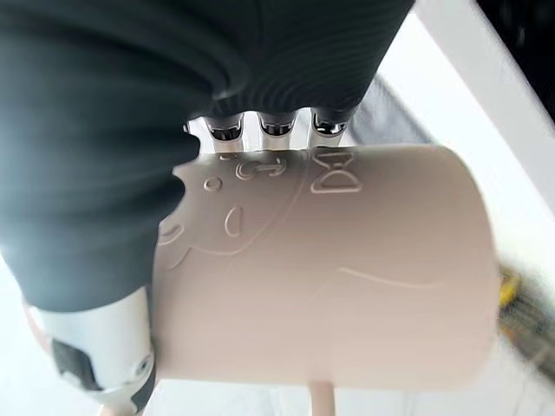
Distance of point 450,373 relative to point 265,133?
A. 77 millimetres B. 254 millimetres C. 115 millimetres D. 171 millimetres
C
Looking at this photo, is point 430,120 farther from the camera than point 359,377?
A. Yes B. No
A
Estimate how far from the lens point 450,373 is.
A. 21 millimetres B. 42 millimetres C. 166 millimetres D. 84 millimetres
D
Is point 133,233 further away from the camera than point 265,133?
A. Yes B. No
B
Checking: how far is point 299,195 from my camera right now?
A. 42 millimetres B. 91 millimetres C. 62 millimetres D. 135 millimetres
B
